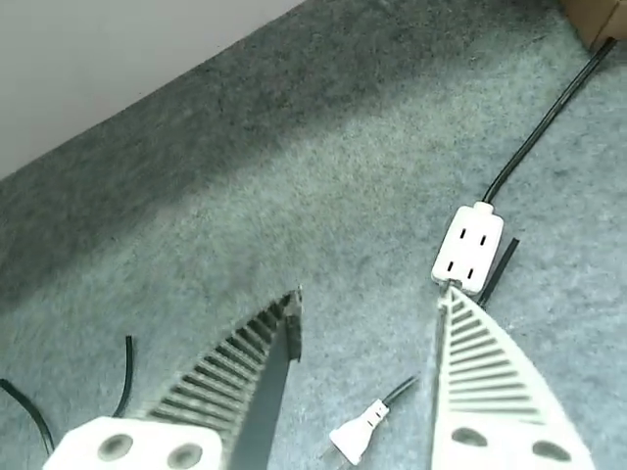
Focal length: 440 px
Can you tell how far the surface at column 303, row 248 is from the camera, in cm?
31.0 centimetres
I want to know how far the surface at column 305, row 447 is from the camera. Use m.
0.285 metres
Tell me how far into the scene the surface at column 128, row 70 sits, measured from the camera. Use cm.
34.1 centimetres
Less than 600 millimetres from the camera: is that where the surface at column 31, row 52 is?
Yep
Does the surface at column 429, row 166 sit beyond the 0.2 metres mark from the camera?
Yep
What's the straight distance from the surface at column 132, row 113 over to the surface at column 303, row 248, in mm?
192 millimetres
